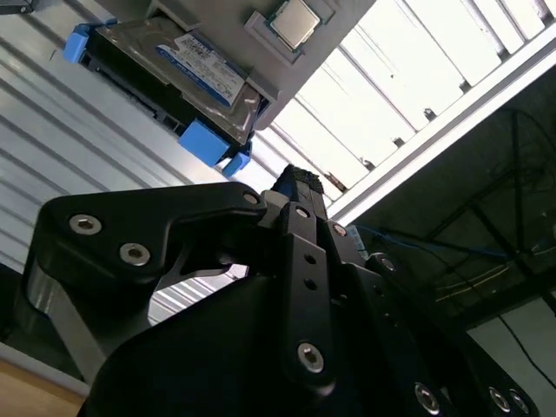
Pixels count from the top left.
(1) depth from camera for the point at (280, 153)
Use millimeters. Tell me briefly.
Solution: Along the camera's viewing axis, the point at (280, 153) is 383 mm out.
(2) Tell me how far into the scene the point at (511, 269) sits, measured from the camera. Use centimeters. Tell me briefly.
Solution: In camera coordinates, the point at (511, 269) has a depth of 148.0 cm.
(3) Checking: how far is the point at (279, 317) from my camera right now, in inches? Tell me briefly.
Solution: The point at (279, 317) sits 2.8 in from the camera.
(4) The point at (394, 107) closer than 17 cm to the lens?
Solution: Nope.
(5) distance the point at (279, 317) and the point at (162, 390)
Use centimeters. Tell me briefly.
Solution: Measured in 3D, the distance from the point at (279, 317) to the point at (162, 390) is 2.6 cm.
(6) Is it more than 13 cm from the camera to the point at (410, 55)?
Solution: Yep.
